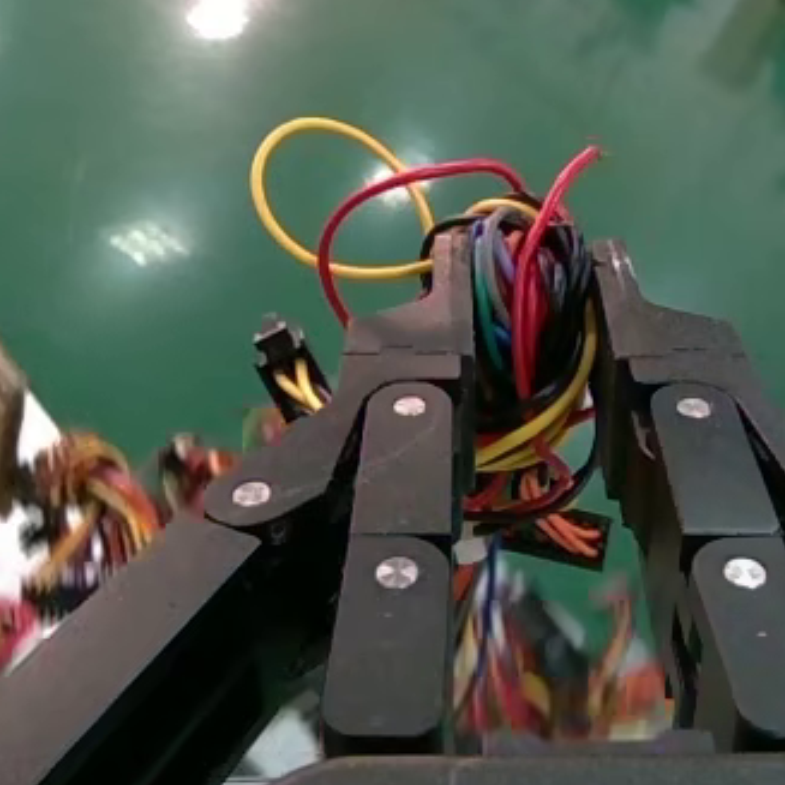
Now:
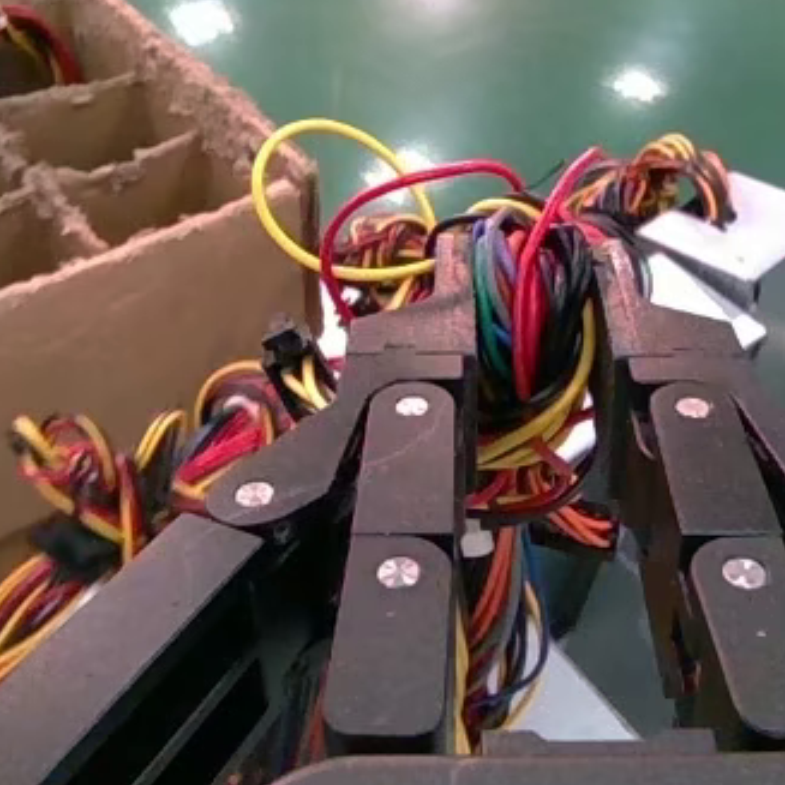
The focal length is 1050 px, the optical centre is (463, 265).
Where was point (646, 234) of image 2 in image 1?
hidden
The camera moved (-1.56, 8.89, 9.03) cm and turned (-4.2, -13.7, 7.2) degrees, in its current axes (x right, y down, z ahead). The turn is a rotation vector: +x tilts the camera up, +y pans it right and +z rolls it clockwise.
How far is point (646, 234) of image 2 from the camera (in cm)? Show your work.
Same point in image 1: hidden, so can't triangulate
Estimated depth ≈ 48.8 cm
